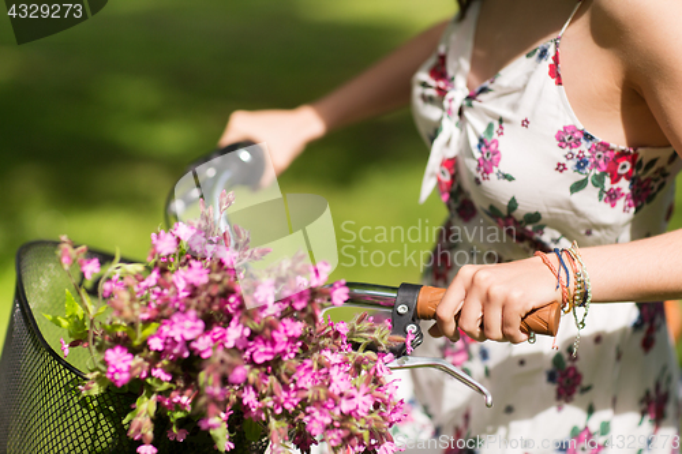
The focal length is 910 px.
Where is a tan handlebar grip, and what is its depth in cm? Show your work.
Pixel: (528, 322)
Endpoints: (418, 300), (558, 322)
Size in pixels = sqrt((558 - 418)^2 + (322 - 300)^2) = 142 px
Physical size ≈ 12.0 cm
Depth = focal length * physical size / size in pixels = 910 * 12.0 / 142 = 76.9 cm
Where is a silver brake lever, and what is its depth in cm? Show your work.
Pixel: (441, 367)
Endpoints: (398, 357), (491, 396)
Size in pixels = sqrt((491 - 398)^2 + (396 - 357)^2) = 101 px
Physical size ≈ 8.5 cm
Depth = focal length * physical size / size in pixels = 910 * 8.5 / 101 = 76.6 cm
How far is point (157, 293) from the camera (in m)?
0.675
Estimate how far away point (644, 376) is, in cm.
110.0
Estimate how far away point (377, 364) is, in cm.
71.4
